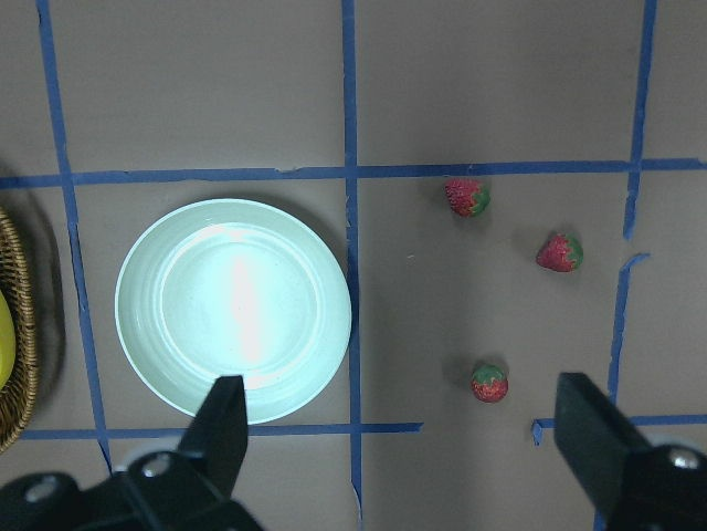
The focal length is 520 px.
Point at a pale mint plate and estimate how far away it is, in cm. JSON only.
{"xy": [232, 288], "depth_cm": 44.6}
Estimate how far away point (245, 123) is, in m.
0.423
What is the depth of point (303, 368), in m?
0.455
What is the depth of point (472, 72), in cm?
41.6
